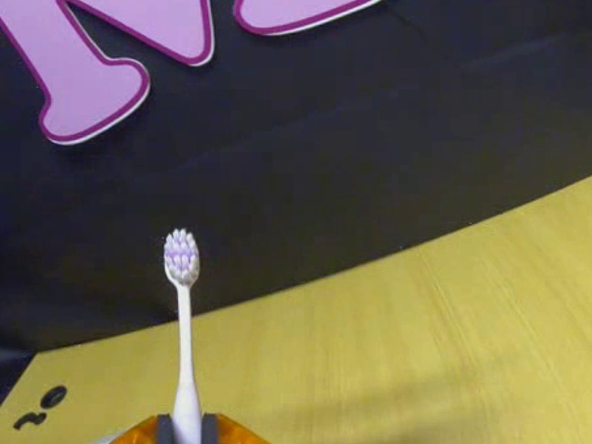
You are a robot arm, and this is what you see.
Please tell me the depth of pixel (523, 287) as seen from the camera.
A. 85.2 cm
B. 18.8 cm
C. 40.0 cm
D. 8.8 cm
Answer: C
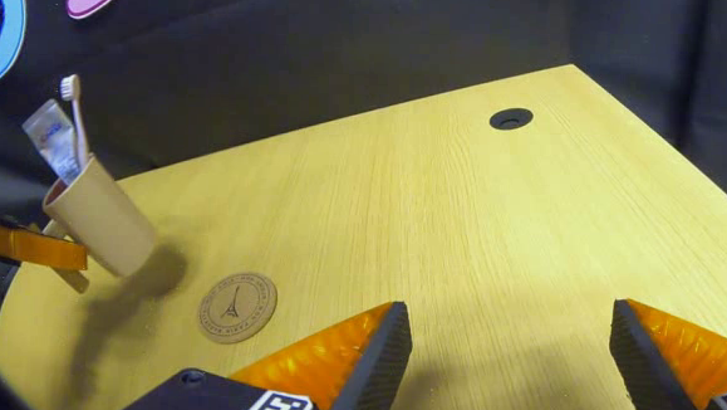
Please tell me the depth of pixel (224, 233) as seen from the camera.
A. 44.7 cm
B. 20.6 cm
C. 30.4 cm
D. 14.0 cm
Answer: A
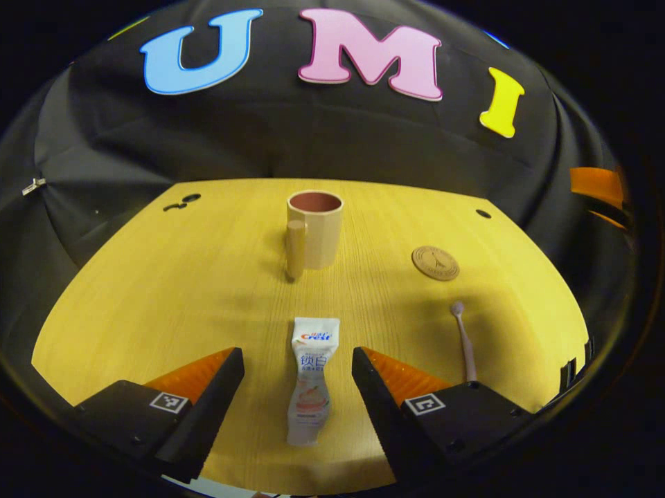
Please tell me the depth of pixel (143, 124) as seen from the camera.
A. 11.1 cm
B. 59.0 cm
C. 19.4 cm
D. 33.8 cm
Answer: D
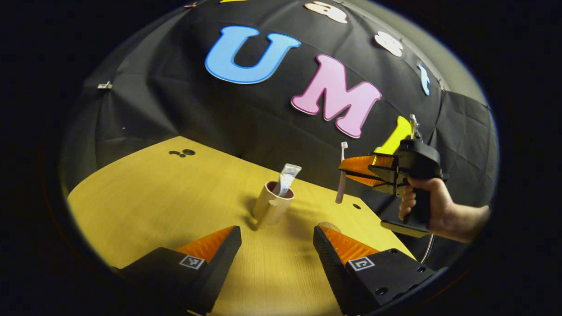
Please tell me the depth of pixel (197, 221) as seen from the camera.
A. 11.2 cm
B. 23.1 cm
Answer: B
